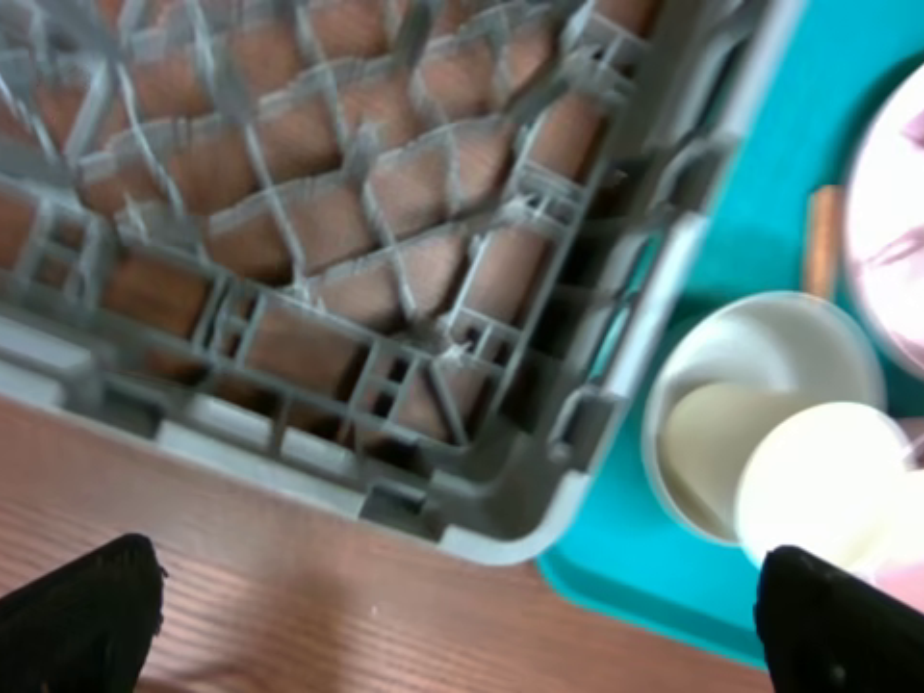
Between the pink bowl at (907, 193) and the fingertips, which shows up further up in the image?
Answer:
The pink bowl at (907, 193).
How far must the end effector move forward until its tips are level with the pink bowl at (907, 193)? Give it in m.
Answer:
Around 0.263 metres.
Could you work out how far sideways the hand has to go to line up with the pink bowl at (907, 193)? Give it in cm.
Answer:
Right 23.7 centimetres.
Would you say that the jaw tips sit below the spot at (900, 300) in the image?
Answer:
Yes.
